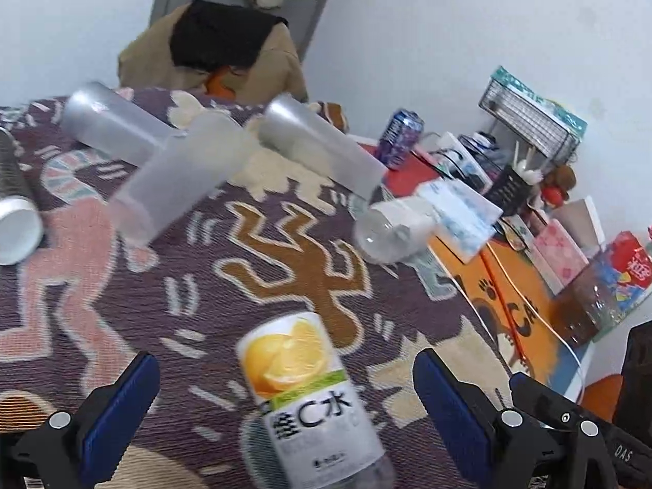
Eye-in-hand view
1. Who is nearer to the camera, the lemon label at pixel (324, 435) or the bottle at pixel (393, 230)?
the lemon label
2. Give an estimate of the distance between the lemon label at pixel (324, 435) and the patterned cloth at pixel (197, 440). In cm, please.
approx. 8.8 centimetres
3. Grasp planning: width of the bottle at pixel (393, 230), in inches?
approx. 2.7 inches
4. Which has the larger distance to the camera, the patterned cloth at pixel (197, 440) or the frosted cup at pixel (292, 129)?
the frosted cup
